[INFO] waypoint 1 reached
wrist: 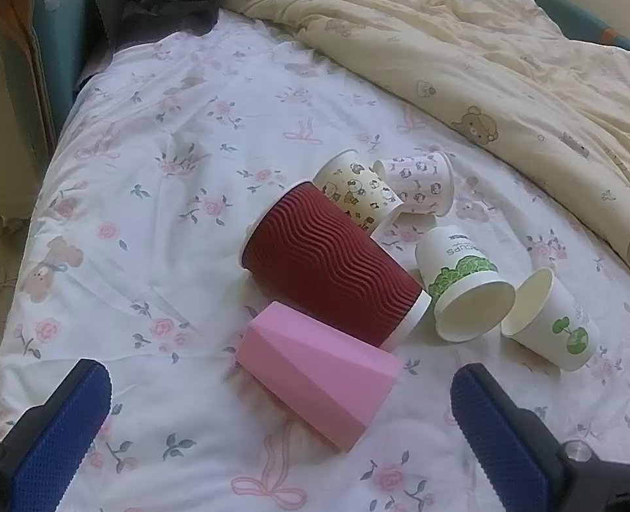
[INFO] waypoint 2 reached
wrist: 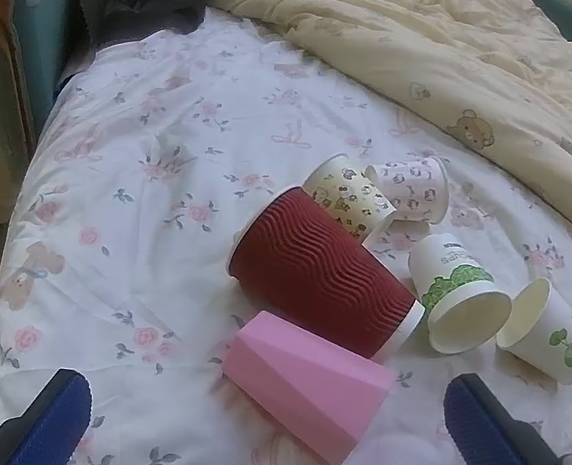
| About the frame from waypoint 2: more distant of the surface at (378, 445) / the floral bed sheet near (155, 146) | floral bed sheet near (155, 146) |
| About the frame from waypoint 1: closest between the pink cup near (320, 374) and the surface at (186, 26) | pink cup near (320, 374) |
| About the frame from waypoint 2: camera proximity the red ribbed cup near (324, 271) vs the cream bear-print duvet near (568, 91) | red ribbed cup |
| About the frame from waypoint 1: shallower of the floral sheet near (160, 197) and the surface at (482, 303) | surface at (482, 303) |
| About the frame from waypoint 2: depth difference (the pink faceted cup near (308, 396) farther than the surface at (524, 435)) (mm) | 147 |
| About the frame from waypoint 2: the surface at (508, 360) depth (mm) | 311 |
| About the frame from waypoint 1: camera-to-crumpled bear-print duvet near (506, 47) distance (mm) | 743 |
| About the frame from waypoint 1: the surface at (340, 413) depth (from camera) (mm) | 222 |
